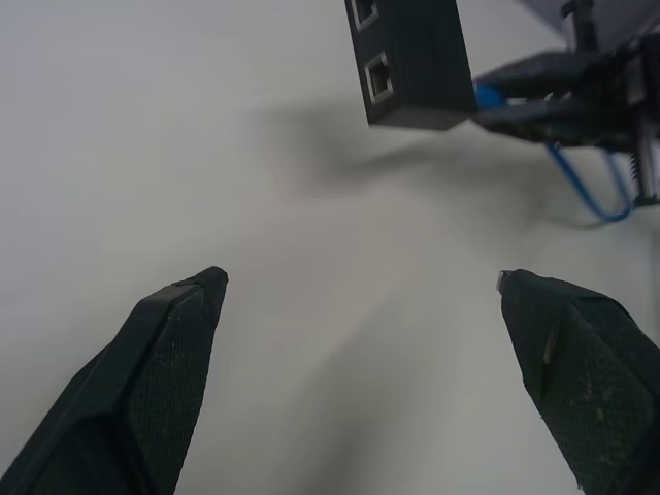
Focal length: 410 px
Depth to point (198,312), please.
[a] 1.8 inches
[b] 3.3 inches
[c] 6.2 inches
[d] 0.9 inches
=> [b] 3.3 inches
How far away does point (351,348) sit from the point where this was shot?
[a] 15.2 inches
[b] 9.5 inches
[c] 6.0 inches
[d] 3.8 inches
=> [c] 6.0 inches
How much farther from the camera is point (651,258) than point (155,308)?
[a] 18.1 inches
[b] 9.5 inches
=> [b] 9.5 inches
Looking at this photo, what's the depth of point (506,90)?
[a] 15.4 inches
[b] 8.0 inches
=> [b] 8.0 inches
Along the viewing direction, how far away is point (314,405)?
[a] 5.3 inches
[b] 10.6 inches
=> [a] 5.3 inches
